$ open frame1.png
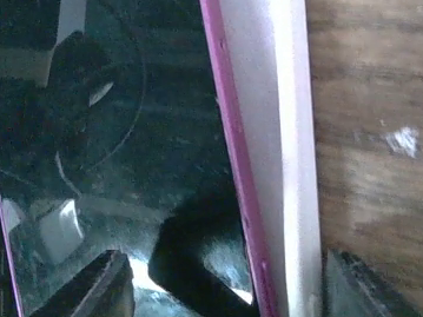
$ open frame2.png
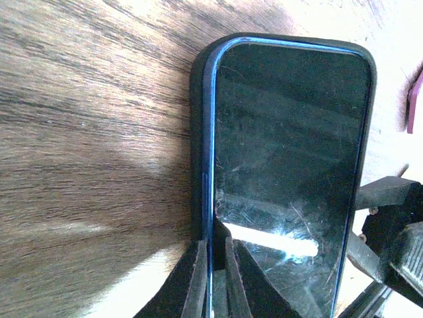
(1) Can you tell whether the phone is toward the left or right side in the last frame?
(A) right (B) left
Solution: (A) right
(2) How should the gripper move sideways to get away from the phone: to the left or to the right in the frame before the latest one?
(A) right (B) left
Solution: (A) right
